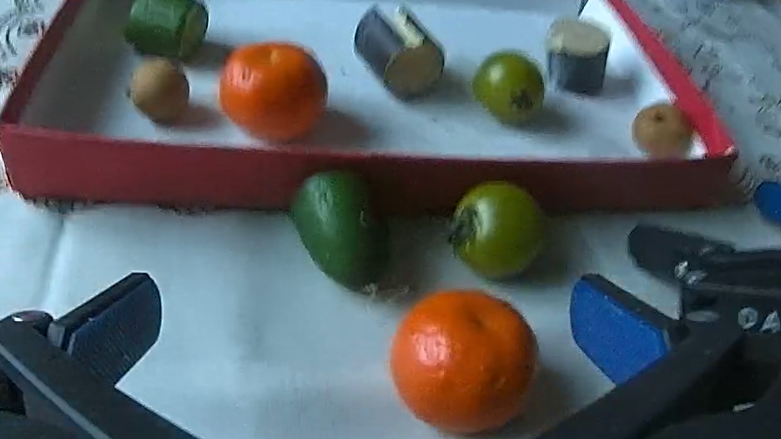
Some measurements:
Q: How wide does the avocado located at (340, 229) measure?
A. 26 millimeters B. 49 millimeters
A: A. 26 millimeters
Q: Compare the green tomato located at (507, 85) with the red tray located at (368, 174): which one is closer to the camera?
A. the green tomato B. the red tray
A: B. the red tray
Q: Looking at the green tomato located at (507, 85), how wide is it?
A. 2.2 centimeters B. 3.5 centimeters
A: B. 3.5 centimeters
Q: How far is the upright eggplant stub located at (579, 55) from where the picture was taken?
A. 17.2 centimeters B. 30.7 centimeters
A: B. 30.7 centimeters
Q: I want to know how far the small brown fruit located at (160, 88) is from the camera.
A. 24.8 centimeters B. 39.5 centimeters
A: A. 24.8 centimeters
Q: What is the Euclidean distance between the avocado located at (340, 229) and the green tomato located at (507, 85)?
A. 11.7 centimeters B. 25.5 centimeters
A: A. 11.7 centimeters
